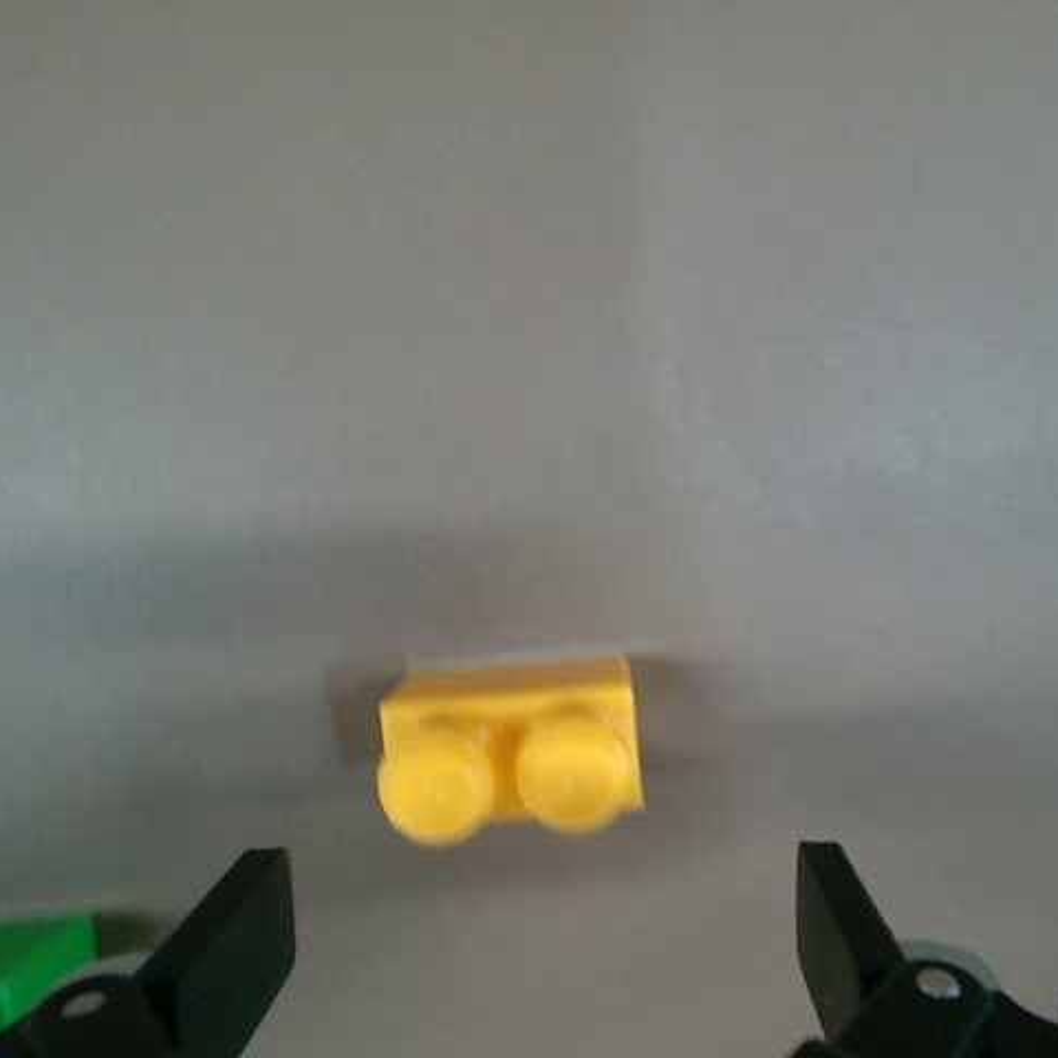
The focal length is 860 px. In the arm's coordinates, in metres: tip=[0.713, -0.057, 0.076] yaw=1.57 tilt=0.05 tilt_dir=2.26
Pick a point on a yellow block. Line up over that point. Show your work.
Yellow block: pixel (534, 739)
Going straight down, the gripper lands at: (552, 794)
Error right in the image ≈ -0.004 m
Error up in the image ≈ 0.013 m
Image right, in the arm's axes = (cos(yaw), sin(yaw)) = (cos(1.57), sin(1.57)) = (0.001, 1.000)
Image up, in the arm's axes = (-sin(yaw), cos(yaw)) = (-1.000, 0.001)
Move = error right · image right + error up · image up = -0.004 · (0.001, 1.000) + 0.013 · (-1.000, 0.001) = (-0.013, -0.004) m
New position = tip + move = (0.713, -0.057) + (-0.013, -0.004) = (0.700, -0.061) m
Distance to move = √((-0.013)² + (-0.004)²) = 0.014 m
Lined up before moving (within 0.02 m)? 0.014 < 0.02, so yes
